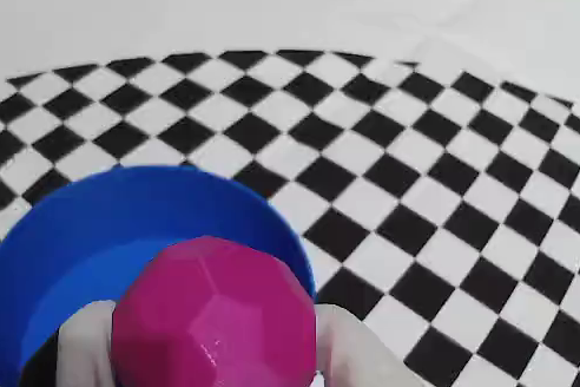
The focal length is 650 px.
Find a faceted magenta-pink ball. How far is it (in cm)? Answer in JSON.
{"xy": [213, 334], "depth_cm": 10.4}
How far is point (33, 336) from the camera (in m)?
0.21
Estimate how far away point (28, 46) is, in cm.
32.7
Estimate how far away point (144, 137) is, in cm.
27.9
